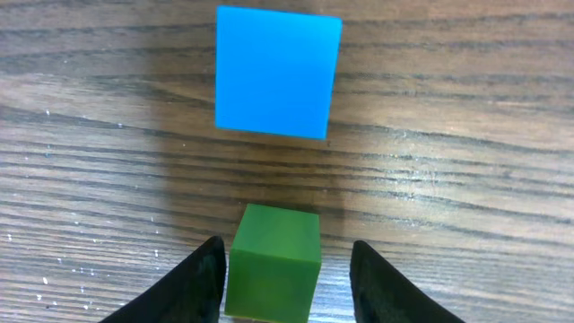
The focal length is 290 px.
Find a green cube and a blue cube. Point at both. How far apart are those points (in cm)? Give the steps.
Green cube: pixel (275, 248), depth ≈ 8.3 cm
Blue cube: pixel (278, 46), depth ≈ 6.2 cm
Offset in the image plane ≈ 4.9 cm
Depth offset = 8.3 - 6.2 = 2.1 cm
Distance = √(offset in the image plane² + depth offset²) = √(4.9² + 2.1²) = 5.3 cm
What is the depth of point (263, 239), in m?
0.086
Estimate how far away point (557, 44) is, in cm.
8.1
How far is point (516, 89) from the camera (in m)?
0.086
